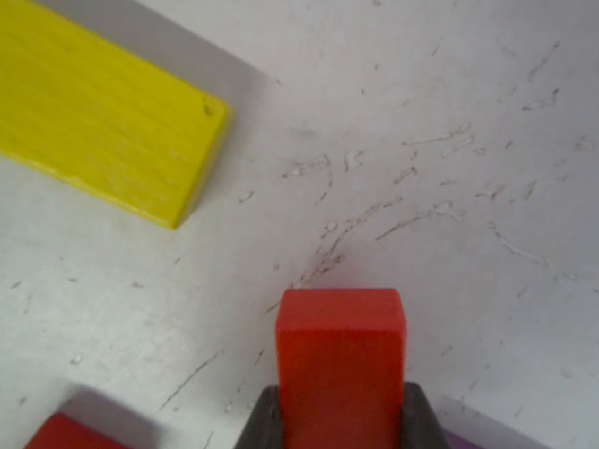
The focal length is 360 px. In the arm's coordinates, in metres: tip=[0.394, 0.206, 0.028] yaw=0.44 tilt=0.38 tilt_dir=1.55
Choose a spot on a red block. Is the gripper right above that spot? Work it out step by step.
Red block: at (341, 330)
Where the gripper would land: (339, 407)
Gap right in the picture ≈ -0.002 m
Gap up in the picture ≈ 0.028 m
Picture right, in the arm's axes = (cos(yaw), sin(yaw)) = (cos(0.44), sin(0.44)) = (0.905, 0.426)
Picture up, in the arm's axes = (-sin(yaw), cos(yaw)) = (-0.426, 0.905)
Move = gap right × picture right + gap up × picture up = -0.002 × (0.905, 0.426) + 0.028 × (-0.426, 0.905) = (-0.014, 0.024) m
Goal = tip + move = (0.394, 0.206) + (-0.014, 0.024) = (0.380, 0.230) m
Length of the move = √((-0.014)² + 0.024²) = 0.028 m
Lined up (within 0.02 m)? 0.028 ≥ 0.02, so no
